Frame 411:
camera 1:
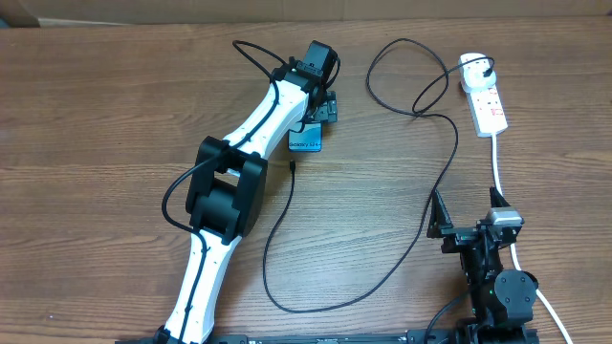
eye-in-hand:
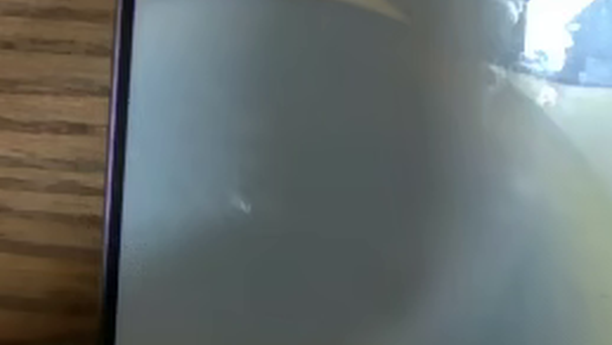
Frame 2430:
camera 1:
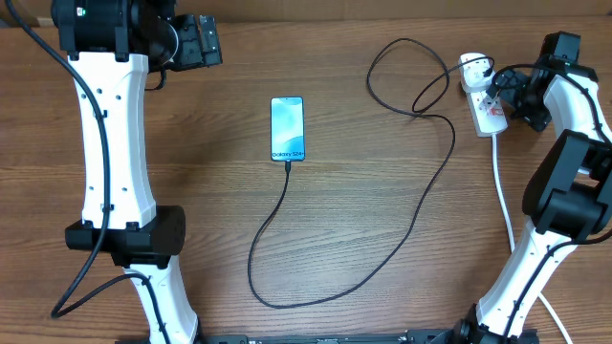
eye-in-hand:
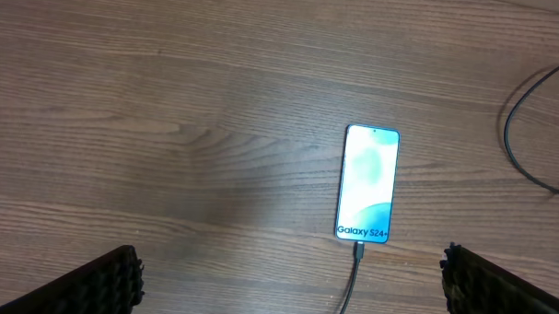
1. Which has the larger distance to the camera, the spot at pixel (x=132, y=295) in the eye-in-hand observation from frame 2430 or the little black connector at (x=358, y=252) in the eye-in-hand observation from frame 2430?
little black connector at (x=358, y=252) in the eye-in-hand observation from frame 2430
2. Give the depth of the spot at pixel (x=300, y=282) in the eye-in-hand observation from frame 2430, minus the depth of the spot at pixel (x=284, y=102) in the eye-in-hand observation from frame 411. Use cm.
31.7
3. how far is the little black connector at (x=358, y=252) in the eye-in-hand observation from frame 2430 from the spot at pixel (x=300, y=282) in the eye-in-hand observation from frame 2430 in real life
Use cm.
8.9
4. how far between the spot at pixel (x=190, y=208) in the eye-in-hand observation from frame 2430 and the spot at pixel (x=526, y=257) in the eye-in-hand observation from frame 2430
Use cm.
49.3
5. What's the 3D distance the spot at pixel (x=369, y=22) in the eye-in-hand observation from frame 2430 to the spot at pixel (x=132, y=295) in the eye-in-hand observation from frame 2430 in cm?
44.2
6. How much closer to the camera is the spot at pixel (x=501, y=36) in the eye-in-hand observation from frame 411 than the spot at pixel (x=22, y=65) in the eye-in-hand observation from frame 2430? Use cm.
29.7
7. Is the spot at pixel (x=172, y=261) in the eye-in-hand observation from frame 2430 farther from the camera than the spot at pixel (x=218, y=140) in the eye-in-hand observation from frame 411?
yep
